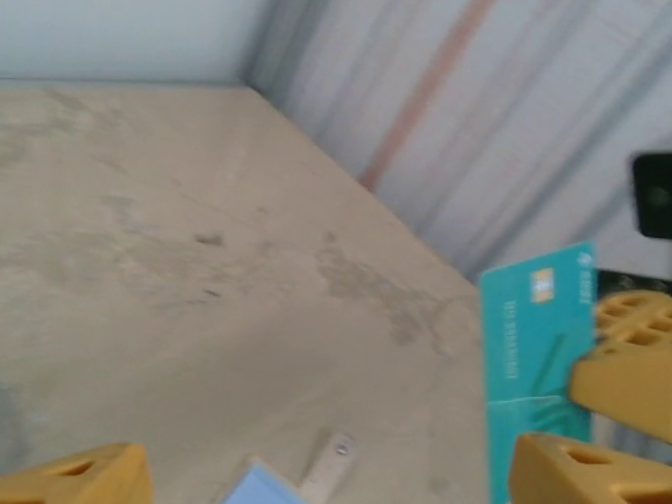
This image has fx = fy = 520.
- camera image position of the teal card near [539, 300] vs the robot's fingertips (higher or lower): Higher.
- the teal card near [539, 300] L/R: Right.
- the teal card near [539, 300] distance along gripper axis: 8.0 centimetres.
